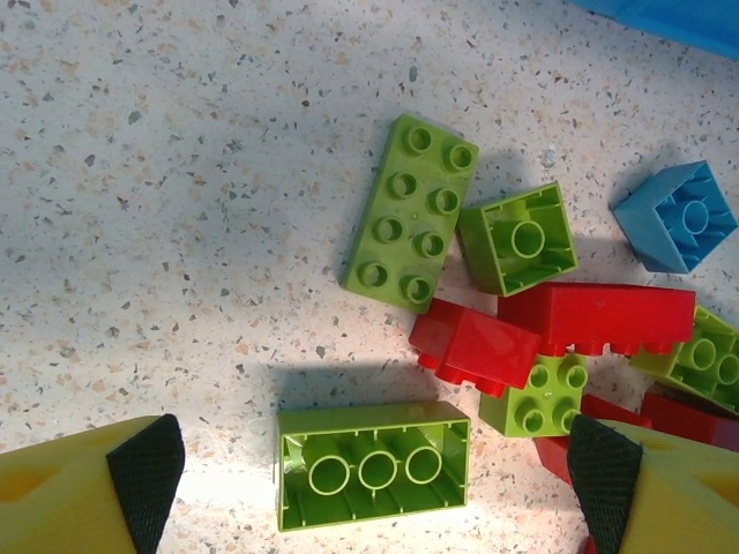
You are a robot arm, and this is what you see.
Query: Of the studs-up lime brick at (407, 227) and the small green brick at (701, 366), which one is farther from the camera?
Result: The small green brick.
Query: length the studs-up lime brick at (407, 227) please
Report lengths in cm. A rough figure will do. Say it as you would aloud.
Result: Six centimetres.
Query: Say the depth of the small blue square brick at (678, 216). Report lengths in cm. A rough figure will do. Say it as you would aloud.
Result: Seventeen centimetres.
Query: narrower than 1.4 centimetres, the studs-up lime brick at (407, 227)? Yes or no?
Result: No.
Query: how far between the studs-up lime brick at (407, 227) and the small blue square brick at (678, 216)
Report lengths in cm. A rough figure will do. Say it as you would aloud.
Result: Eleven centimetres.
